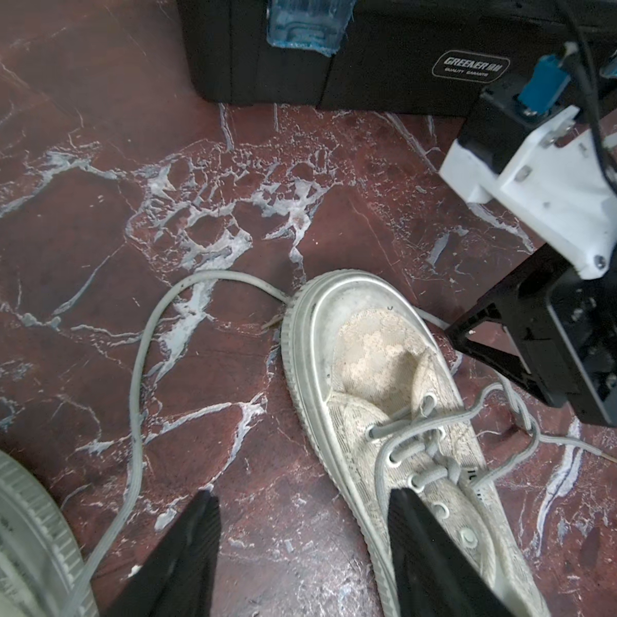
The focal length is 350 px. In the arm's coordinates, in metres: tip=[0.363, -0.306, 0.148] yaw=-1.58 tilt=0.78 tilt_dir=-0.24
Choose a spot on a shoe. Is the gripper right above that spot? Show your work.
Shoe: at (384, 414)
Going straight down, the gripper lands at: (257, 453)
Error right in the picture ≈ 0.065 m
Error up in the picture ≈ 0.022 m
Picture right, in the arm's axes = (cos(yaw), sin(yaw)) = (cos(-1.58), sin(-1.58)) = (-0.009, -1.000)
Picture up, in the arm's axes = (-sin(yaw), cos(yaw)) = (1.000, -0.009)
Move = error right × picture right + error up × picture up = 0.065 × (-0.009, -1.000) + 0.022 × (1.000, -0.009) = (0.021, -0.065) m
Goal = tip + move = (0.363, -0.306) + (0.021, -0.065) = (0.384, -0.371) m
Length of the move = √(0.021² + (-0.065)²) = 0.068 m
Lined up (within 0.02 m)? 0.068 ≥ 0.02, so no
